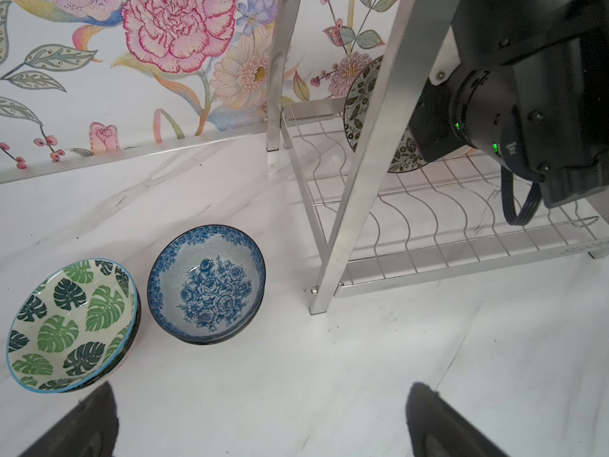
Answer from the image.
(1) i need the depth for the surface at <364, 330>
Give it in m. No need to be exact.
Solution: approximately 0.35 metres
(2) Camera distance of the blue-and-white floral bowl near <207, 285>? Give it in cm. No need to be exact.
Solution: approximately 32 centimetres
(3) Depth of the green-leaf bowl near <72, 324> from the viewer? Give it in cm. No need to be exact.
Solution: approximately 29 centimetres
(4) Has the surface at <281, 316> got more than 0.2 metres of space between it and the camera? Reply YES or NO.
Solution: YES
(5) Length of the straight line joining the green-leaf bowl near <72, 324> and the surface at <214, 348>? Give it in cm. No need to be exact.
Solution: approximately 15 centimetres
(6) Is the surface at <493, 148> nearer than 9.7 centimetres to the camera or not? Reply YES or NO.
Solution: NO
